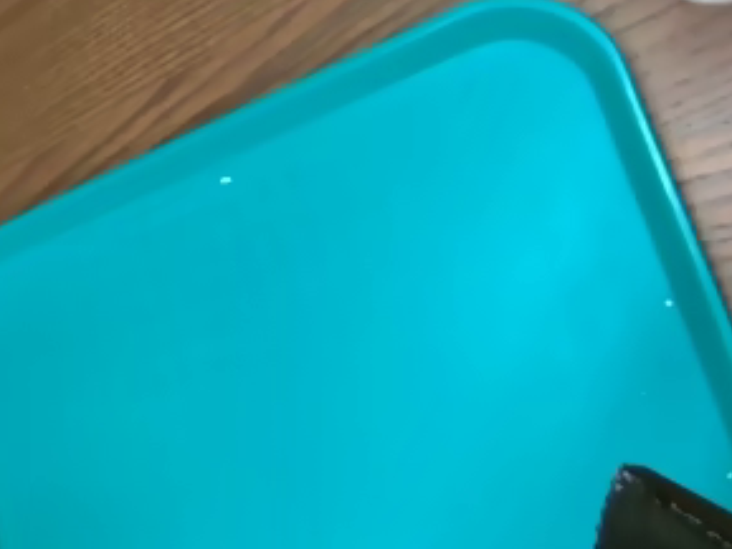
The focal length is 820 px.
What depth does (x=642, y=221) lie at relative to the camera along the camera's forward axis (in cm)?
32.4

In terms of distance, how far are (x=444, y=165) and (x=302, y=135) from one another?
0.068 meters

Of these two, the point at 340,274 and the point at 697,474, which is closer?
the point at 697,474

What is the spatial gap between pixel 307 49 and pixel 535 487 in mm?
208

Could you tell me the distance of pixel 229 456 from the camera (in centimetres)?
40.0

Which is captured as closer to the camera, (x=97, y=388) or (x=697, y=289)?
(x=697, y=289)

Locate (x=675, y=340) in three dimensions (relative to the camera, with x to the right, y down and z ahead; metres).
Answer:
(0.108, 0.022, 0.323)

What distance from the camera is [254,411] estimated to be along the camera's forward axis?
1.290ft

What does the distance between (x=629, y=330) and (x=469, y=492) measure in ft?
0.298

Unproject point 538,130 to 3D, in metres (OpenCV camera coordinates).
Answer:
(0.065, -0.057, 0.336)

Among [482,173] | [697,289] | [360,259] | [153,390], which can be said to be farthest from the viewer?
[153,390]

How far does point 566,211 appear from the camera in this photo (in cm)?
33.4

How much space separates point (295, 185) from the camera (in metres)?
0.378

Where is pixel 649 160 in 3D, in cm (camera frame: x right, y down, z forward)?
(9.7, -4.1, 31.0)

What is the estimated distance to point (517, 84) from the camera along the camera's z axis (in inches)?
13.30

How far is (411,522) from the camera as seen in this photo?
1.198 ft

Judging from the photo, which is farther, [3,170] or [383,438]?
[3,170]

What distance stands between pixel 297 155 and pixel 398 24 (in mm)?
73

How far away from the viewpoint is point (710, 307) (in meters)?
0.306

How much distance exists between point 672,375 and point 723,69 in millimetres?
110

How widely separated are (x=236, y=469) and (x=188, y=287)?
0.298 ft

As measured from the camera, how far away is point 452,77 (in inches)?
13.69

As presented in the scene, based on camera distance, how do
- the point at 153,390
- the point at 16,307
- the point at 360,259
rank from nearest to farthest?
the point at 360,259 < the point at 153,390 < the point at 16,307
